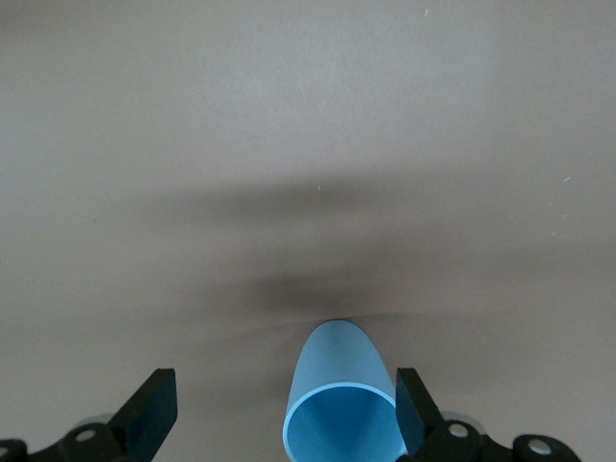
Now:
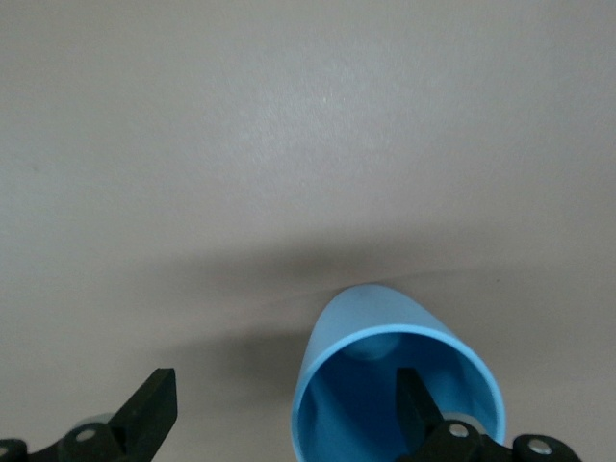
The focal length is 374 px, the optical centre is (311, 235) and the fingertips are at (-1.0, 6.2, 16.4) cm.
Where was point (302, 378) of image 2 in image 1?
[290, 402]
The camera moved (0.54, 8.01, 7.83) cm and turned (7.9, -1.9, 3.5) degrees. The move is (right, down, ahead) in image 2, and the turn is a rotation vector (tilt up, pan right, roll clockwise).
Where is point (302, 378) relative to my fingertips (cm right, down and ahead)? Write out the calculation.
Match in image 1: (290, 402)
Lens distortion: small
Without the rotation = (290, 402) rotated by (-7.9, 1.9, -3.5) degrees = (314, 469)
Shift in y = 469 - 378 = 91 px
Pixels from centre = 469 - 235 = 234 px
Depth = (focal length * move down - pixels from centre * move ahead) / shift = (374 * 8.01 - 234 * 7.83) / 91 = (2995.74 - 1832.22) / 91 = 1163.52 / 91 = 12.8 cm
Right of the camera = (x - centre x) * depth / focal length = (302 - 311) * 12.8 / 374 = -0.3 cm
Down from the camera = (y - centre y) * depth / focal length = (378 - 235) * 12.8 / 374 = 4.9 cm
From the fingertips = (right, down, depth) - fingertips = (-0.3, 4.9, 12.8) - (-1.0, 6.2, 16.4) = (0.7, -1.3, -3.6) cm
Between the fingers? maybe
